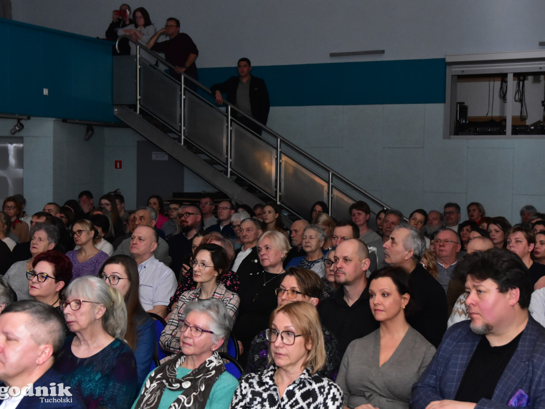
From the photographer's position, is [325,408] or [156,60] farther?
[156,60]

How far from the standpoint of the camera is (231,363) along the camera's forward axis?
3.39 meters

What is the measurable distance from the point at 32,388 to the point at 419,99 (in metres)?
8.28

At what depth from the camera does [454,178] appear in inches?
381

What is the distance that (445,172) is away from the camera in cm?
973

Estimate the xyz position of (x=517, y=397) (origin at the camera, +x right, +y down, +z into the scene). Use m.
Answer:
(1.04, 0.82, 2.58)

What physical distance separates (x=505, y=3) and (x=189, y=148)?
5.29m

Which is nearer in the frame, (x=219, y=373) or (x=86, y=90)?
(x=219, y=373)

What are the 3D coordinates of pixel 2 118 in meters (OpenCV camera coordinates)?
(-4.19, -1.34, 9.43)

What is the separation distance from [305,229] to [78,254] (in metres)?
2.09

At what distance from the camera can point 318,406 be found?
9.20ft

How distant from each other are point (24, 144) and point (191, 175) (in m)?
2.97

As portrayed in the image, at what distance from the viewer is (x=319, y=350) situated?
295 centimetres

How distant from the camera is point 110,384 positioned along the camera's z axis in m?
2.90

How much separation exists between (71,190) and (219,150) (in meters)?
2.65

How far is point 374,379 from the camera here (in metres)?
3.10

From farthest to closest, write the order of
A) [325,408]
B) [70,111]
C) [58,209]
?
[70,111]
[58,209]
[325,408]

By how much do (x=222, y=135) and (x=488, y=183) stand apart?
13.8ft

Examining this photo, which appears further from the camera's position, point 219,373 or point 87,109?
point 87,109

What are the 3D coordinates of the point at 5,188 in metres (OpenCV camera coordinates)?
(-4.42, -0.27, 10.04)

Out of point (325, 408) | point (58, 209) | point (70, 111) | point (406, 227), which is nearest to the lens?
point (325, 408)

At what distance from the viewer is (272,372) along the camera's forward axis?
2961 mm

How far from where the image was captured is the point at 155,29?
423 inches
